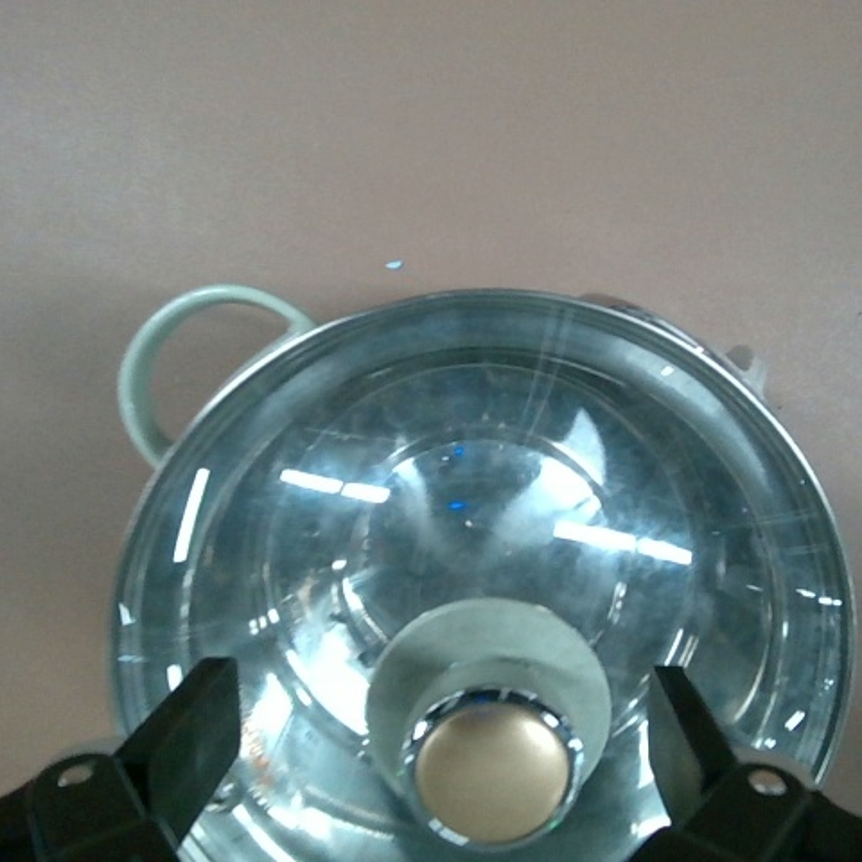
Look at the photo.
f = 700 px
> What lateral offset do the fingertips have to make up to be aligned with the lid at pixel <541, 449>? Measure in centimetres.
3.4 right
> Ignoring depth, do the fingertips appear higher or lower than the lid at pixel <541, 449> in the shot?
lower
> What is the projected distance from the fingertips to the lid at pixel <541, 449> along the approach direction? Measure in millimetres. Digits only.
153
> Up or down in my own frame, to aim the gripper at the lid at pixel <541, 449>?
up
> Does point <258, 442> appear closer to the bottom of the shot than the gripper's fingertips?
no
